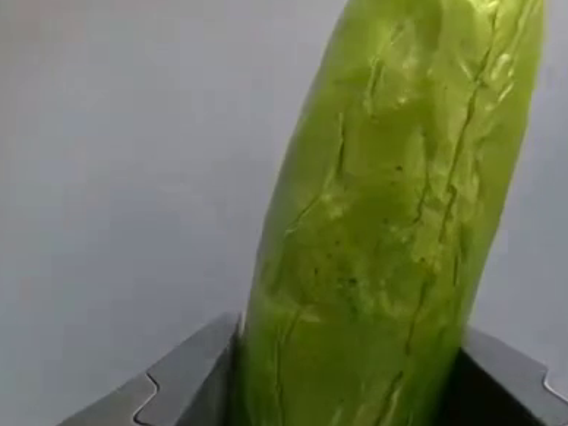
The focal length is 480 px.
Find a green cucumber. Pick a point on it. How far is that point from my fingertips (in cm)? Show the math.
Where the fingertips would meet: pixel (342, 341), depth ≈ 10.9 cm
Green cucumber: pixel (403, 155), depth ≈ 7.0 cm
Ahead = object depth − fingertip depth = 7.0 − 10.9 = -3.9 cm
Right of the fingertips ≈ 0.5 cm
Down from the fingertips ≈ -3.4 cm
Distance = √(ahead² + right² + down²) = √((-3.9)² + 0.5² + (-3.4)²) = 5.2 cm
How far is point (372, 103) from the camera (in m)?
0.071
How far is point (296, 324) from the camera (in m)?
0.075
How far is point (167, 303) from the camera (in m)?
0.146
